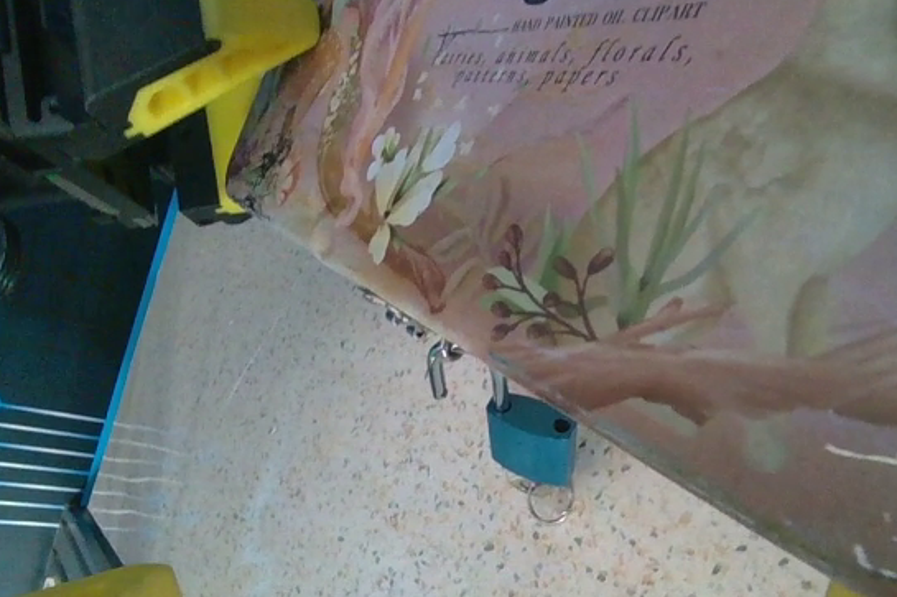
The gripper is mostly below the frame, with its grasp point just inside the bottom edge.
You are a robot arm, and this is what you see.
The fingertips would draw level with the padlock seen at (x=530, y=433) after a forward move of 7.7 centimetres.
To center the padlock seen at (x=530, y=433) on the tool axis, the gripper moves 0.9 centimetres to the right and 2.2 centimetres down.
